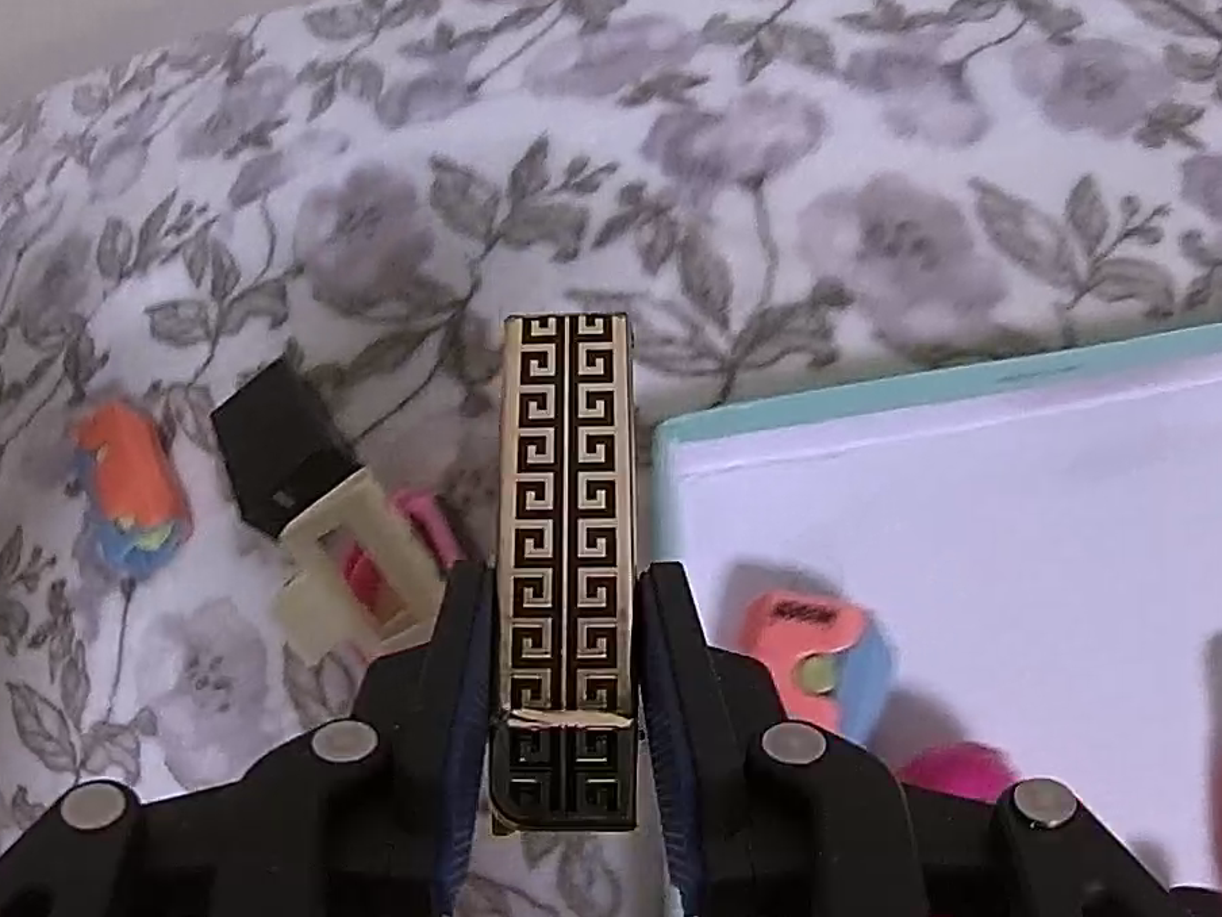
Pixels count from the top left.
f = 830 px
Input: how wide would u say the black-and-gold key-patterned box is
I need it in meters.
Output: 0.020 m
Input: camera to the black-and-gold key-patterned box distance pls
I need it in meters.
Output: 0.115 m
